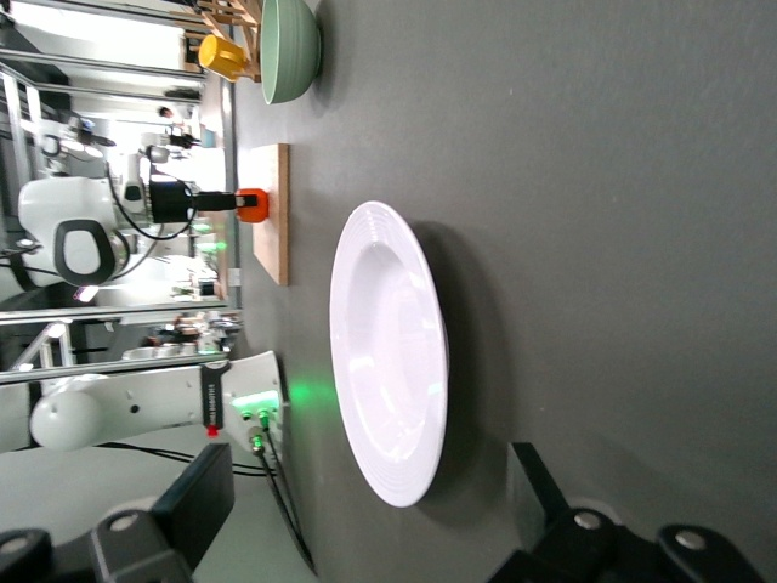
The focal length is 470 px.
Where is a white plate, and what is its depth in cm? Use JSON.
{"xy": [386, 330], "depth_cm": 39.0}
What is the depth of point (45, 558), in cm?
9.7
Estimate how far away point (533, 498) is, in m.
0.119
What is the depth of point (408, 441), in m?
0.331
